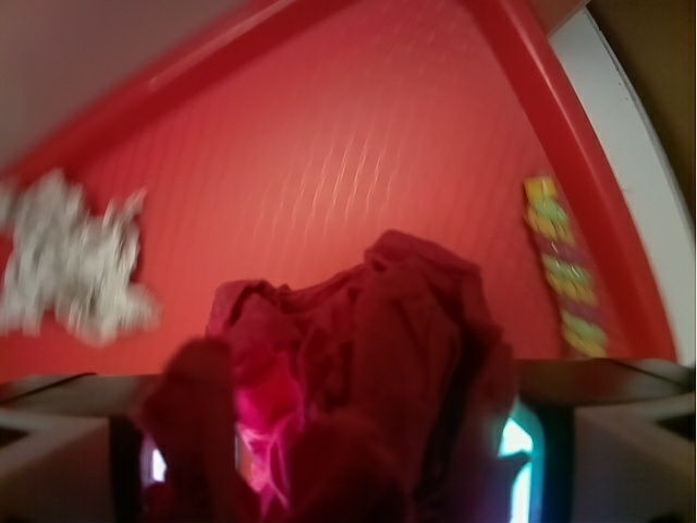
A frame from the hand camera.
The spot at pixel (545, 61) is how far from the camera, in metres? About 0.147 metres
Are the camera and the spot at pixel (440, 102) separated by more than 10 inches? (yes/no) No
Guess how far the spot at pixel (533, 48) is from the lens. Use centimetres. About 14.7 centimetres
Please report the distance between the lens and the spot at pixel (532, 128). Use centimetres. About 16.3 centimetres
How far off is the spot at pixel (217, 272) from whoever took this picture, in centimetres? About 17.9 centimetres
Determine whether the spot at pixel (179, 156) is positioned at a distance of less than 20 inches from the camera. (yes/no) Yes
